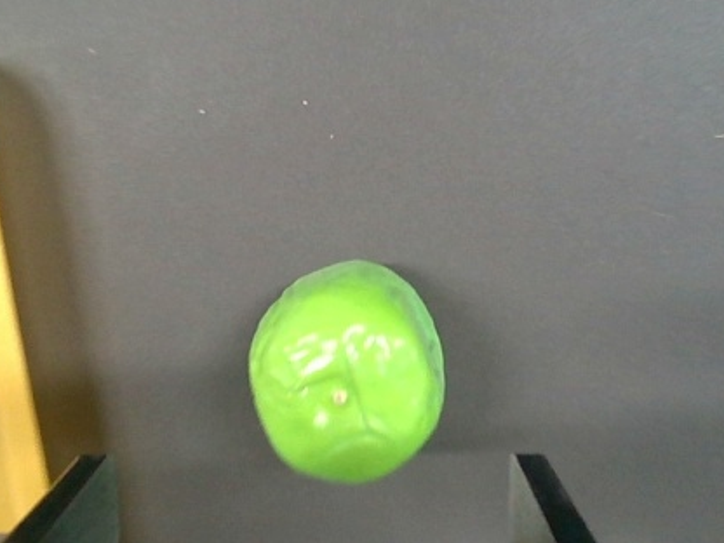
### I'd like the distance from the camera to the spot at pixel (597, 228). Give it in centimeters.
27

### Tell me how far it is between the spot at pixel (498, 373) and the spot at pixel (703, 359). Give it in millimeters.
82

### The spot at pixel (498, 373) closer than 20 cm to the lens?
no

